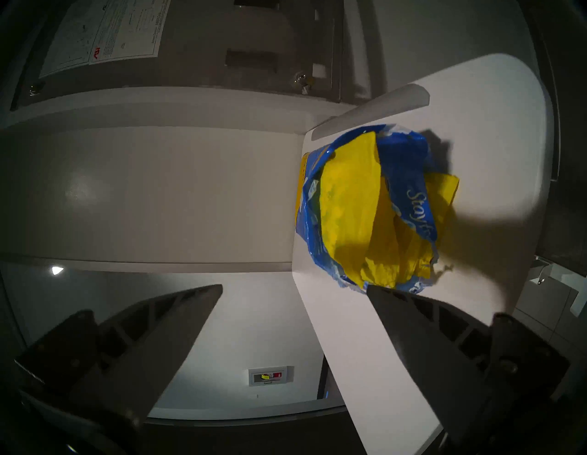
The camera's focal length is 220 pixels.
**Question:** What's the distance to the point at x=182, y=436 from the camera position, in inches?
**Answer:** Roughly 33.2 in.

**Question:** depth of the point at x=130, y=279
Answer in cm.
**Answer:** 207.3 cm or so.

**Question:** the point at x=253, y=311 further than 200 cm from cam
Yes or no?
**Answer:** yes

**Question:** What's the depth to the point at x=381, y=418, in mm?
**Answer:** About 245 mm from the camera.

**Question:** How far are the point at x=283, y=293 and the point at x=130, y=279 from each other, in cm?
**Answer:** About 161.3 cm.

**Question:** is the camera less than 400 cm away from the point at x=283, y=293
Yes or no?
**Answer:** yes

